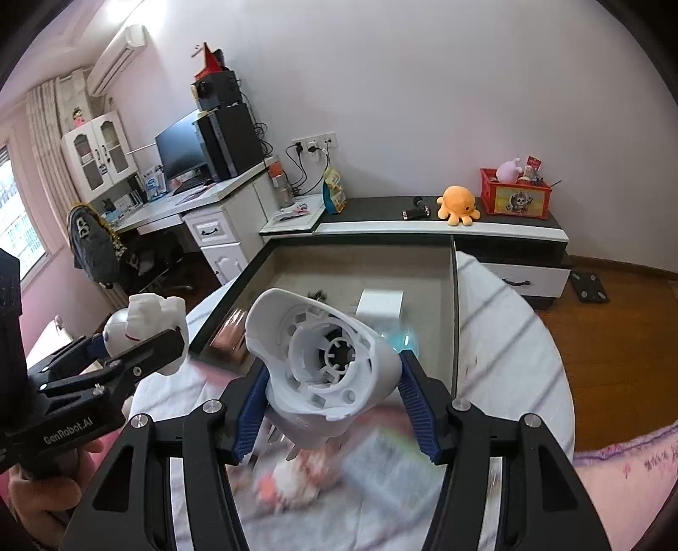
Prompt: From where this photo was taken, how far away is the open box at (454, 305) in centimetres?
Response: 23.6 centimeters.

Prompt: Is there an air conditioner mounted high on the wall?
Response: Yes, there is.

Prompt: How far away does the white cube at (379, 303) sit from the point where this was shot in centimetres?
Response: 29.4 centimeters.

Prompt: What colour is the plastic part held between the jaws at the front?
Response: The held plastic part is white.

Prompt: Has pixel (224, 181) got more than 200 centimeters of space between it and the camera? Write 1 for yes and 0 for no.
Response: 0

Prompt: Given 20 centimeters, is pixel (494, 343) nearer the camera than that? Write 1 for yes and 0 for no.
Response: 0

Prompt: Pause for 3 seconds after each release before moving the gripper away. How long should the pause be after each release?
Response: The pause should be 3 seconds.

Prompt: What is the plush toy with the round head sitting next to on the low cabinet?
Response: A red box

